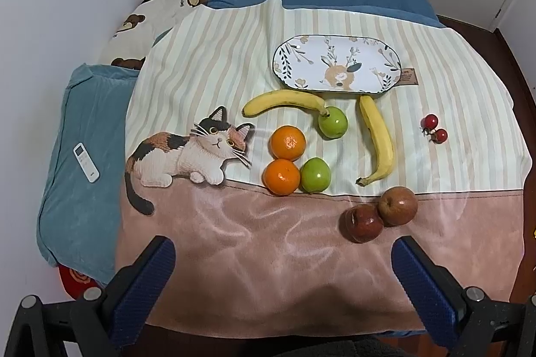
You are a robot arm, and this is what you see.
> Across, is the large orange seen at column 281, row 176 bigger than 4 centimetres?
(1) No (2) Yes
2
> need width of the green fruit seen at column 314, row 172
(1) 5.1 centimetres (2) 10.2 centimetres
1
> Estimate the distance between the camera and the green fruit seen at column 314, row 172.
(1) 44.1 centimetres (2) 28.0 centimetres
1
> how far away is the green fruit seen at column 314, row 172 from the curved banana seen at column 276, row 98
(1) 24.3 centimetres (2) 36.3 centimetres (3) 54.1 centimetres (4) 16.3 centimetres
4
